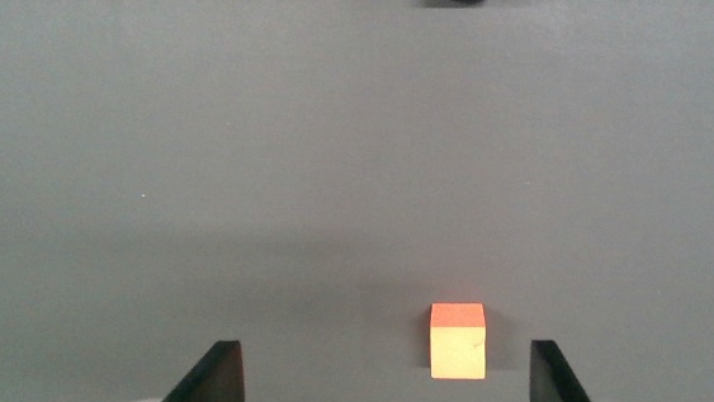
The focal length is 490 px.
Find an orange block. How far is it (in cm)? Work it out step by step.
Location: (458, 322)
Endpoints: (457, 303), (457, 378)
Apparent size = 378 - 303 = 75 px
Real size ≈ 8.3 cm
Distance from the camera = focal length * real size / apparent size = 490 * 8.3 / 75 = 54.2 cm
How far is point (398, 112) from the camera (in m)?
0.558
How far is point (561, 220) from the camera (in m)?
0.566
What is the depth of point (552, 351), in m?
0.136
